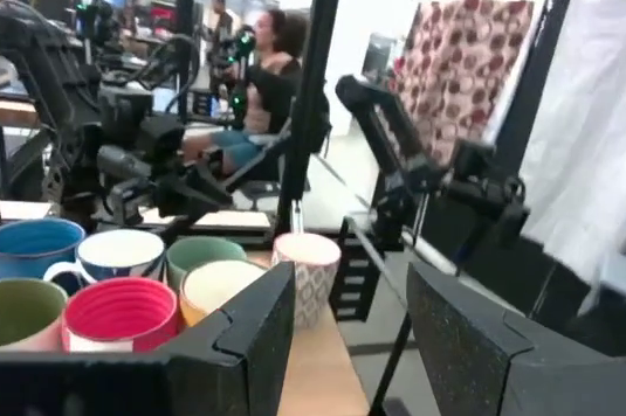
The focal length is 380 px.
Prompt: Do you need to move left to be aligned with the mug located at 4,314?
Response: yes

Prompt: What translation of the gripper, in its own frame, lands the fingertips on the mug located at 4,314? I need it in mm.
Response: left: 295 millimetres, then down: 144 millimetres, then forward: 186 millimetres

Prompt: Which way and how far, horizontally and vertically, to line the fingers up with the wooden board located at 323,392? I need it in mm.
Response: left: 9 millimetres, then down: 265 millimetres

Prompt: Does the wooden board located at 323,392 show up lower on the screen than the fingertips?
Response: yes

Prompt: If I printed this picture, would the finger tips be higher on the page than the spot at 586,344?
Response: yes

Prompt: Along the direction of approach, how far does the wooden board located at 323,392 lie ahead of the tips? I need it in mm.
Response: 221 millimetres

